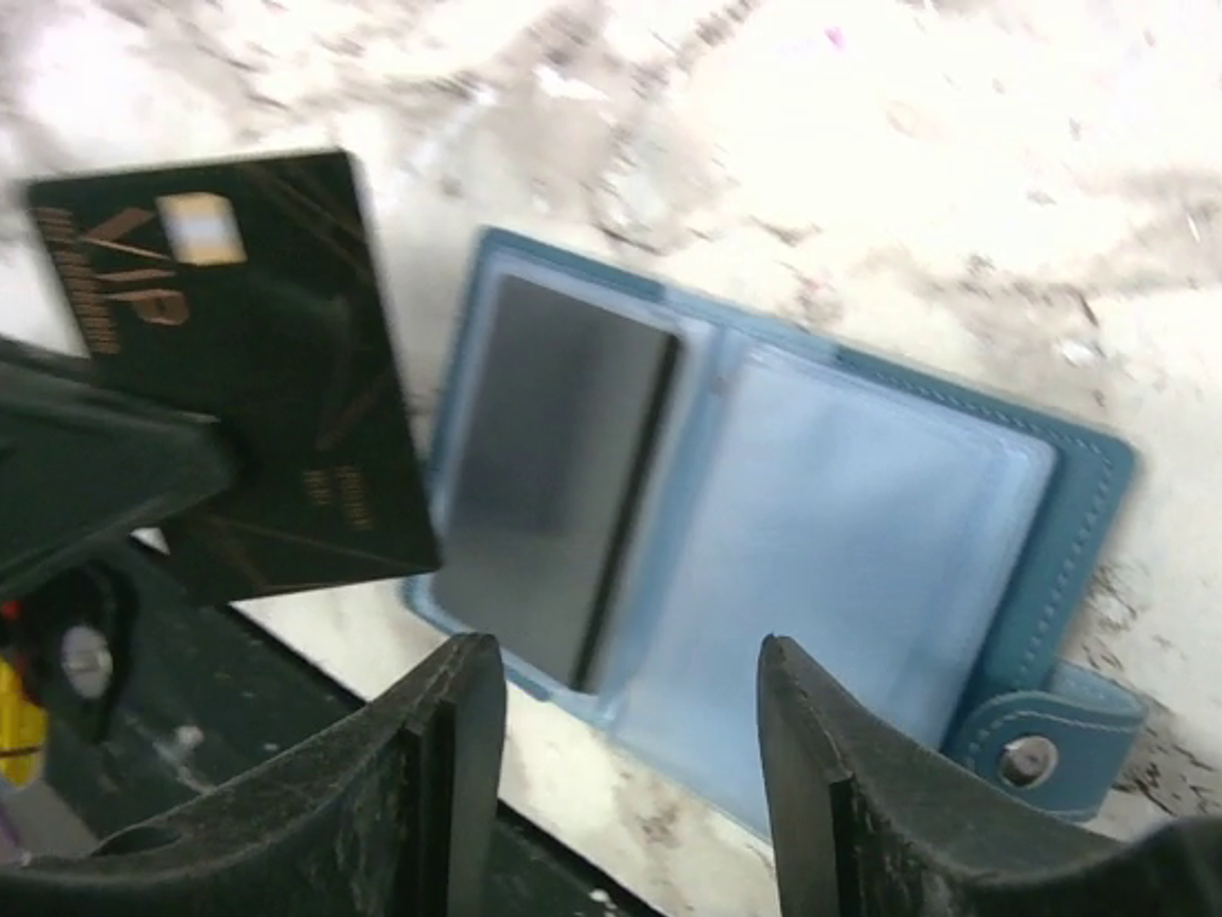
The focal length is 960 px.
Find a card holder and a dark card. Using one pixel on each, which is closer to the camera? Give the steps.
Card holder: pixel (717, 485), depth ~ 19.8 cm
Dark card: pixel (211, 255), depth ~ 15.9 cm
Compare the depths: 15.9 < 19.8
Closer to the camera: dark card
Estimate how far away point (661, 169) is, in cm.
20.7
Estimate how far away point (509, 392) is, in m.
0.226
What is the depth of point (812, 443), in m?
0.182
